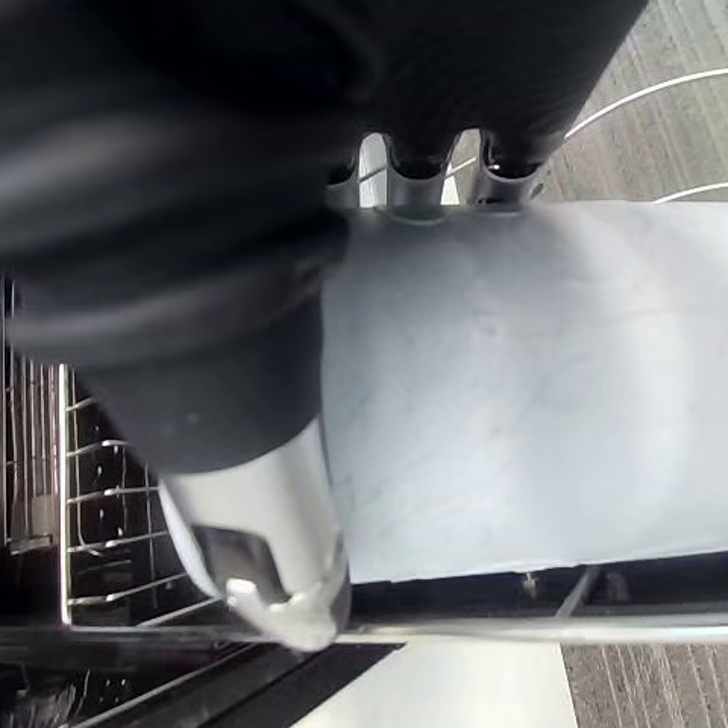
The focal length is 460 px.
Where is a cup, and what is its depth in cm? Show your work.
Position in the image: (580, 395)
Edges: (582, 204), (597, 563)
Size in the image = sqrt((597 - 582)^2 + (563 - 204)^2) = 359 px
Physical size ≈ 7.7 cm
Distance = focal length * physical size / size in the image = 460 * 7.7 / 359 = 9.9 cm
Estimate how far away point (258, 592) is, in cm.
8.0
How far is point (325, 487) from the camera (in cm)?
7.8
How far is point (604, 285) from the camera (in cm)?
9.5
